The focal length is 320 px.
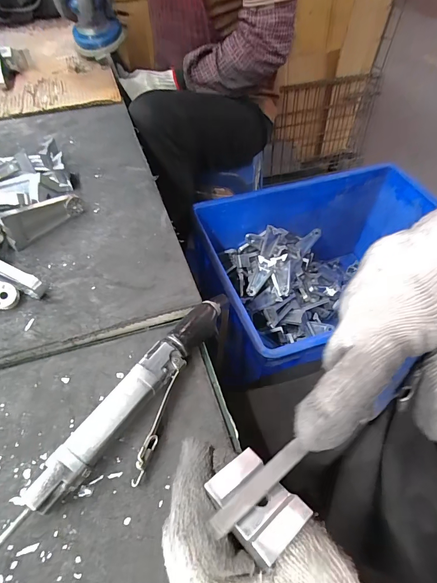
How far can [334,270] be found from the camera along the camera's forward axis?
38.21 inches

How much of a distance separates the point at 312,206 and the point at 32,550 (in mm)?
822

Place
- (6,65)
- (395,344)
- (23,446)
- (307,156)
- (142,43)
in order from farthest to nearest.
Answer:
1. (307,156)
2. (142,43)
3. (6,65)
4. (23,446)
5. (395,344)

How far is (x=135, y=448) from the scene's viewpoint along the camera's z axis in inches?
9.74

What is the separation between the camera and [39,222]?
0.387 metres

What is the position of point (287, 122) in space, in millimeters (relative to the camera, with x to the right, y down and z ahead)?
(309, -746, 1526)

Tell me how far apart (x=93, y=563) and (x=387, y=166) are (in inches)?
36.10

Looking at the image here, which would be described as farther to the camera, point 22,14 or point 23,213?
point 22,14

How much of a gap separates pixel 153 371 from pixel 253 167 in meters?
0.873

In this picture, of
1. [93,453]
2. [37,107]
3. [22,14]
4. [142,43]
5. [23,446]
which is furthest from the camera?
[142,43]

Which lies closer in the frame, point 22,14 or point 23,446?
point 23,446

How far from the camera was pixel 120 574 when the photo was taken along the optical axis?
19.7cm

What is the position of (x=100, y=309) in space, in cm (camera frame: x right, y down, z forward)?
(-11.6, 2.0, 32.0)

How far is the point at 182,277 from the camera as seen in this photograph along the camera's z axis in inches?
13.59

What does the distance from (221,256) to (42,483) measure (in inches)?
26.65

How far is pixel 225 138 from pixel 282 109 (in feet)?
2.848

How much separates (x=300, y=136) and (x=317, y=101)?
15.2 centimetres

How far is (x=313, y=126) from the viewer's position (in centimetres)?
157.7

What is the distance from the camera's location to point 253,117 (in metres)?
0.803

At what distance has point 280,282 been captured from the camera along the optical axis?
796 mm

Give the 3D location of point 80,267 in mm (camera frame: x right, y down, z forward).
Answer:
(-150, -24, 359)

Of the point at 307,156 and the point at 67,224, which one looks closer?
the point at 67,224

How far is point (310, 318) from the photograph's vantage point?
2.752ft
